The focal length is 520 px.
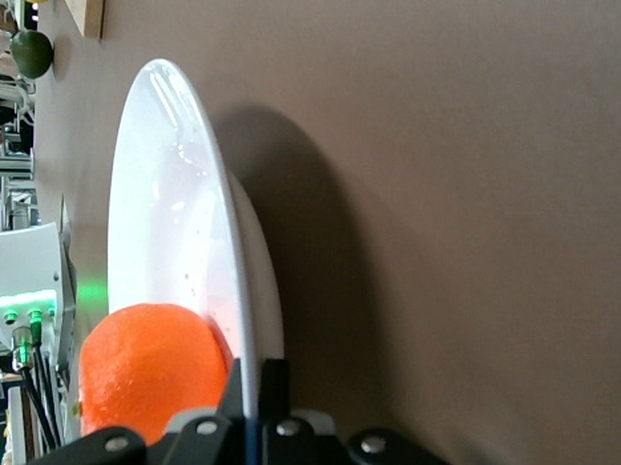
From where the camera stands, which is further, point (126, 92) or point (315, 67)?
point (126, 92)

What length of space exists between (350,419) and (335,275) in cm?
4.4

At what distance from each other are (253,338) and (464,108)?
0.077 m

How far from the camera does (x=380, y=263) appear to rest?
148 mm

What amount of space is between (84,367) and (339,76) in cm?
14.5

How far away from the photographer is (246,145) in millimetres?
219

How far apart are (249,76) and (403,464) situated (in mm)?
163

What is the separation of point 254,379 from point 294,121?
0.095m

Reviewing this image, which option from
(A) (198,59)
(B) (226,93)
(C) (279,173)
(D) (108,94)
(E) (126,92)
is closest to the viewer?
(C) (279,173)

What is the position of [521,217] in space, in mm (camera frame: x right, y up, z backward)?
(45, 3, -109)

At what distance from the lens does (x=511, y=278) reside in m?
0.112

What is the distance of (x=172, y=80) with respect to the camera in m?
0.192

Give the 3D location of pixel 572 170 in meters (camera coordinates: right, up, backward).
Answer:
(0.050, 0.012, -0.099)

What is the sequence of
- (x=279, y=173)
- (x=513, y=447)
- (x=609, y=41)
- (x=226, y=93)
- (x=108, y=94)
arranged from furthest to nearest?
(x=108, y=94), (x=226, y=93), (x=279, y=173), (x=513, y=447), (x=609, y=41)

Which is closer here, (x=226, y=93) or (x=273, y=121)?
(x=273, y=121)

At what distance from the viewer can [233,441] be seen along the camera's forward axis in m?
0.119

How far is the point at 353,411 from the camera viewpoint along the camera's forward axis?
161 mm

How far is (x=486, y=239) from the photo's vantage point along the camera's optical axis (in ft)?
0.385

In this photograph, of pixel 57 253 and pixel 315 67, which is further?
pixel 57 253

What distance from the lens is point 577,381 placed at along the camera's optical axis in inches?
3.97

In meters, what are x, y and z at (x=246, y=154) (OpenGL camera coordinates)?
(-0.027, 0.034, -0.219)

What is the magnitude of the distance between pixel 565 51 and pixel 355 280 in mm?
86

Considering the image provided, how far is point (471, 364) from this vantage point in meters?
0.122
